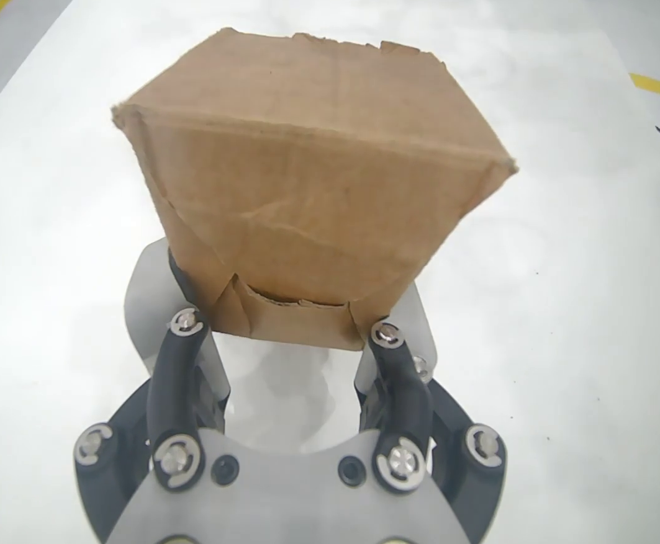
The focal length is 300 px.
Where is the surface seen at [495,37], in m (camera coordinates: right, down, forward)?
(0.166, -0.233, 0.293)

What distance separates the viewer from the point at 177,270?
86 mm

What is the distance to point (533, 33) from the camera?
1.004 feet

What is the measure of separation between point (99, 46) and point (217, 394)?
0.322m

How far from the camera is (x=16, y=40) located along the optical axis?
1016 millimetres

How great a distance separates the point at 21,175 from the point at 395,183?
26.1 centimetres

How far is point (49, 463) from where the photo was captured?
124 millimetres

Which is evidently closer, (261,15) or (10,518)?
(10,518)

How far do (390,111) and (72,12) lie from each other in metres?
0.388

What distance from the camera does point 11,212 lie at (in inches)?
6.41

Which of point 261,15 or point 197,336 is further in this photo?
point 261,15

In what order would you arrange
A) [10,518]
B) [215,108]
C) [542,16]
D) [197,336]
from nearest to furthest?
[215,108] → [197,336] → [10,518] → [542,16]

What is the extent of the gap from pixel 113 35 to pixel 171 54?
0.220 ft

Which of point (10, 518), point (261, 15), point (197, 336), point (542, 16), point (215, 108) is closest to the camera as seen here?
point (215, 108)

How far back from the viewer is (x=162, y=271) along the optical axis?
0.086 meters

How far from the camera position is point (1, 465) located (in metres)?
0.119

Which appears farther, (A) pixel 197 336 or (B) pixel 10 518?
(B) pixel 10 518

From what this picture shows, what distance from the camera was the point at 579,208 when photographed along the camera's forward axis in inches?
9.01

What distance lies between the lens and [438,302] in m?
0.186

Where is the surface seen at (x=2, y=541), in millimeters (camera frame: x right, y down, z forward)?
(-155, 131, 108)

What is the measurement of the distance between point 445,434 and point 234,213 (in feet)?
0.254

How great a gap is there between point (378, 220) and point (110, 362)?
16.2 cm

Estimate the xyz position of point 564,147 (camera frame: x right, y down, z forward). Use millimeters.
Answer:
(191, -101, 250)
